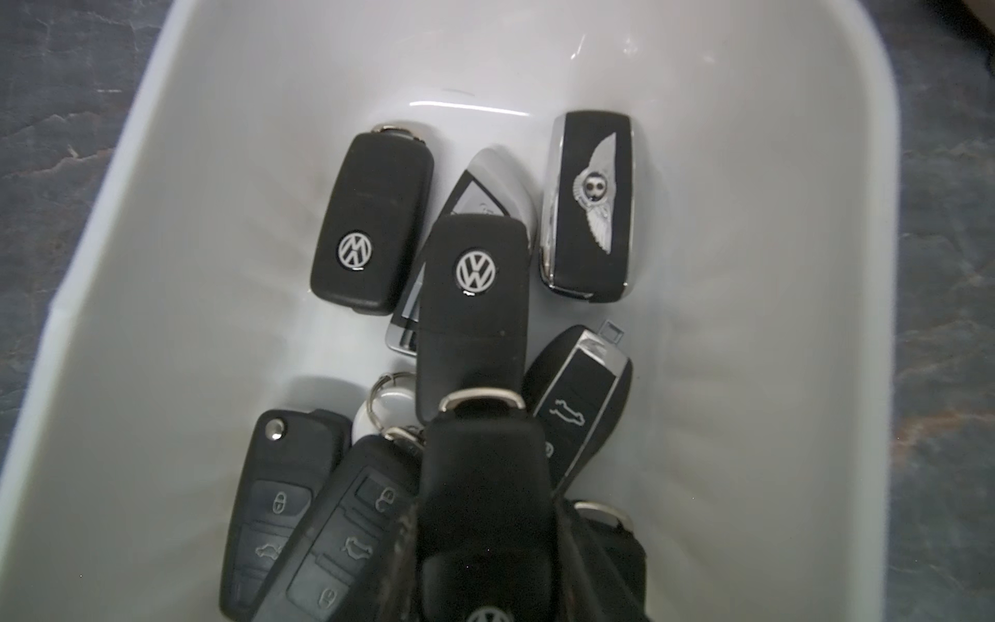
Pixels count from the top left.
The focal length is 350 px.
Q: How much up or down, in end-effector terms, separates the jaws' aim from the white storage box at pixel (x=216, y=161)? Reply in plain English.
A: Aligning the fingers with the white storage box at pixel (x=216, y=161), as seen in the wrist camera, takes a vertical move of 3 inches up.
Q: fingers to the flip keys at pixel (x=281, y=501) how far
Reply in plain English.
A: From the fingertips, the distance to the flip keys at pixel (x=281, y=501) comes to 3 inches.
Q: For the next grasp on the Bentley fob at pixel (x=589, y=203), shift left or shift right? Reply in plain English.
A: To line up with the Bentley fob at pixel (x=589, y=203), the gripper must shift right.
Q: Check whether the chrome-trimmed smart key at pixel (x=579, y=397) sits less than 0.9 inches away from the jaw tips.
A: No.
Q: image from the wrist: is it up or down to get on the car key at pixel (x=485, y=501)
Reply in plain English.
A: For pointing at the car key at pixel (x=485, y=501), the required shift in the wrist image is up.
